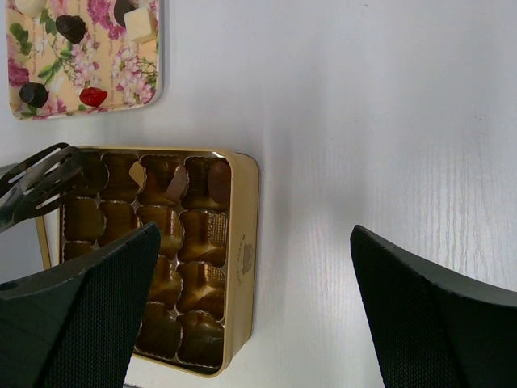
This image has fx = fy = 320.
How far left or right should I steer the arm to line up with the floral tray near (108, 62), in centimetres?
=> From here, 15.9 cm to the left.
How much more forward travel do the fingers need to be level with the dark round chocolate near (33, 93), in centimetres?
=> Around 23.4 cm to go.
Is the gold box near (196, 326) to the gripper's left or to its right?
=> Left, I think.
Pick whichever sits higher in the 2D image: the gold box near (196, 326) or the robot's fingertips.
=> The robot's fingertips are higher in the 2D image.
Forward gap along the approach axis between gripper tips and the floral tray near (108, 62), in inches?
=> Approximately 9.4 in.
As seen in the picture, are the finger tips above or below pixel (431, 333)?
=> In the picture, the finger tips are above pixel (431, 333).
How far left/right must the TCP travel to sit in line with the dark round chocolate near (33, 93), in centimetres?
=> About 25.7 cm to the left.
